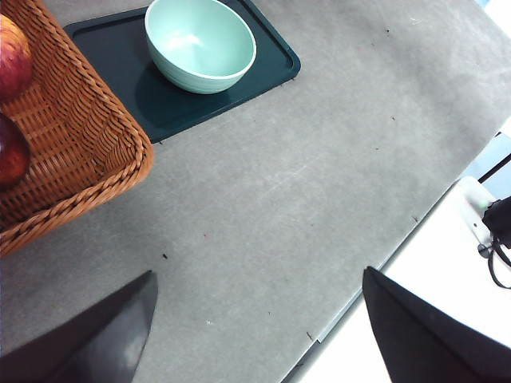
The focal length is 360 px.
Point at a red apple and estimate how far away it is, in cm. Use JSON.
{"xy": [14, 52], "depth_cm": 29.1}
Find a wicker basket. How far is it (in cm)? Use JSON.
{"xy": [91, 151], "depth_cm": 33.8}
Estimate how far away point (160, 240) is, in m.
0.34
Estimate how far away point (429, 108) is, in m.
0.59
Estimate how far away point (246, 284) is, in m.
0.35
